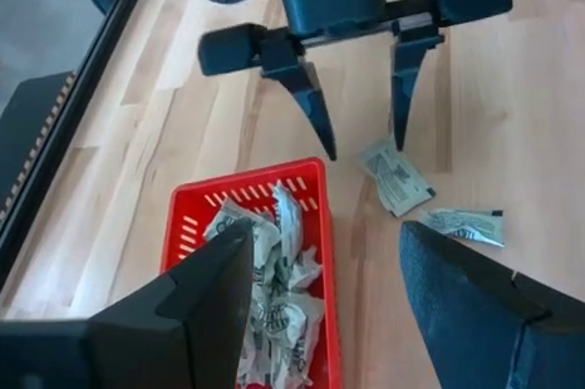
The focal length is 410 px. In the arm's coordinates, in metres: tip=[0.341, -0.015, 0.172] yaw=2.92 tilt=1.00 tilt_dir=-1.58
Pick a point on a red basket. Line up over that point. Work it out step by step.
Red basket: pixel (196, 200)
Going straight down, the gripper lands at: (397, 354)
Offset right in the picture ~ -0.121 m
Offset up in the picture ~ 0.101 m
Picture right, in the arm's axes = (cos(yaw), sin(yaw)) = (cos(2.92), sin(2.92)) = (-0.976, 0.220)
Picture up, in the arm's axes = (-sin(yaw), cos(yaw)) = (-0.220, -0.976)
Move = offset right * picture right + offset up * picture up = -0.121 * (-0.976, 0.220) + 0.101 * (-0.220, -0.976) = (0.096, -0.125) m
Target = tip + move = (0.341, -0.015) + (0.096, -0.125) = (0.437, -0.140) m
Distance to move = sqrt(0.096**2 + (-0.125)**2) = 0.158 m
Lined up before moving (within 0.02 m)? 0.158 >= 0.02, so no
